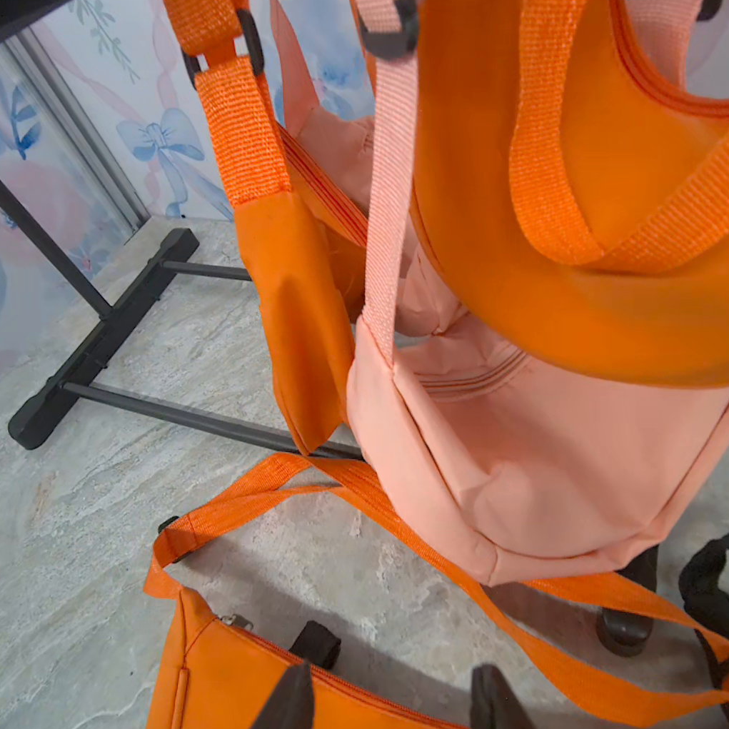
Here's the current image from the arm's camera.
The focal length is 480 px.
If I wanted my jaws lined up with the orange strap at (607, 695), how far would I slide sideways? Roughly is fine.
My estimate is 108 mm right.
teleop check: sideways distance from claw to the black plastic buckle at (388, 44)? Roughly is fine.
Looks like 4 mm left.
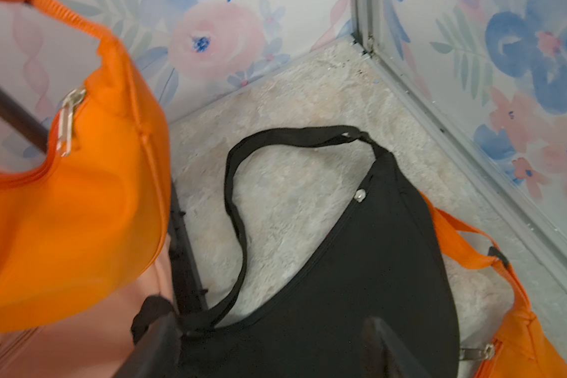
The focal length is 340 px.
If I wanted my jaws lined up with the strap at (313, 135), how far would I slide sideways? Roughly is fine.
My estimate is 48 mm right.
